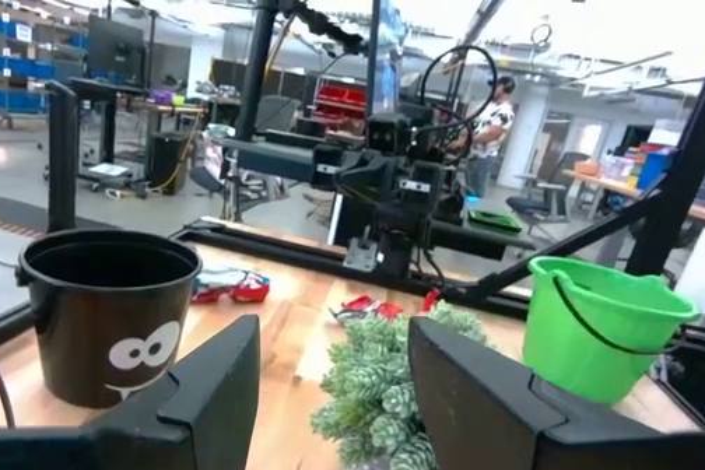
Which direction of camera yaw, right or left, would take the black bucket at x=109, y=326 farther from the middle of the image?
Right.
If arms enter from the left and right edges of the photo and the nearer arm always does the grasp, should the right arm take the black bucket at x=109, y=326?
No.
